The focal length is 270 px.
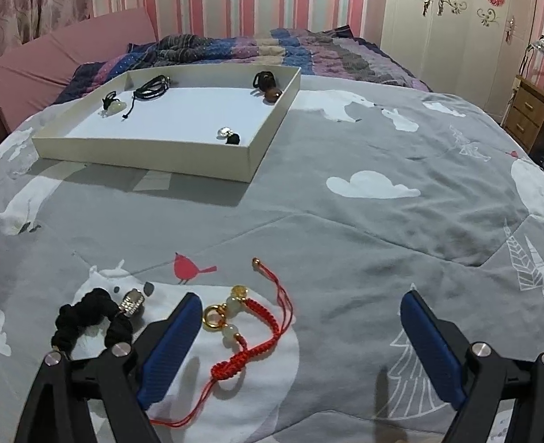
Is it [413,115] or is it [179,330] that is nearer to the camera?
[179,330]

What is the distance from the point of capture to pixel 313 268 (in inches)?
6.49

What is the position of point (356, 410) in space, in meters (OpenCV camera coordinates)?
(0.038, 0.093, 0.105)

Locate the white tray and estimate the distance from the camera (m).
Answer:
(193, 156), 0.213 m

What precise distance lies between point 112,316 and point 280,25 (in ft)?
9.519

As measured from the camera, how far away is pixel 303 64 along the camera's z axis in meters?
1.195

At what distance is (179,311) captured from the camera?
9.9 cm

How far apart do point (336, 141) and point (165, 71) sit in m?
0.333

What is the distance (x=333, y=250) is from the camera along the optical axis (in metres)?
0.173

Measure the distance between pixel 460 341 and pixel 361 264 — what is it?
9.9 centimetres

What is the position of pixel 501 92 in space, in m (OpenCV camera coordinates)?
(2.249, -1.305, 1.762)

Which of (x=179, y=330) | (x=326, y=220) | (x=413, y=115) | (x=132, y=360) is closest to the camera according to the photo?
(x=132, y=360)

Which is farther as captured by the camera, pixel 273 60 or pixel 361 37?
pixel 361 37

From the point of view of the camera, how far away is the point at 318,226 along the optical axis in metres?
0.188

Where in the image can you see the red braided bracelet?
[251, 343]

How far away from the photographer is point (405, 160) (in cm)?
24.3

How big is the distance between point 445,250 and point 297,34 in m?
2.408

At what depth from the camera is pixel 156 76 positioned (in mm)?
404

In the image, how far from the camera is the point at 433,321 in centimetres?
8.0
